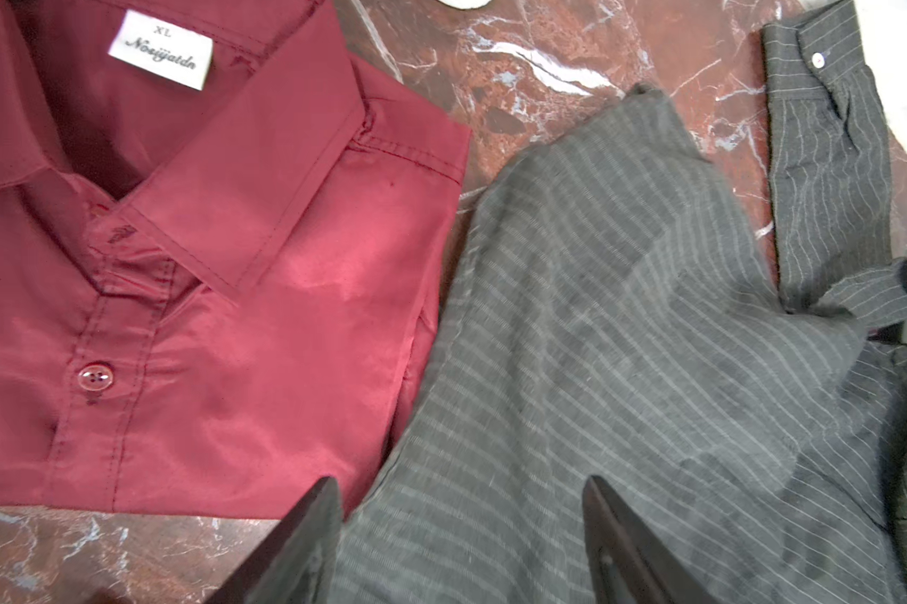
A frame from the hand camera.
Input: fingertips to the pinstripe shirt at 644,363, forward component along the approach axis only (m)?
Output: Approximately 0.150 m.
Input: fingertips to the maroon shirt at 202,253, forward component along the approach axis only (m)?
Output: Approximately 0.085 m.
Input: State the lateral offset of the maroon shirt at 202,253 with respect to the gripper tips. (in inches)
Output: 4.3 in to the left.
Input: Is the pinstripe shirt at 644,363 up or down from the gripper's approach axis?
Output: Down.
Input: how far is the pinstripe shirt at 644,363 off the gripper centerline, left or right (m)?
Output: 0.136 m to the right.
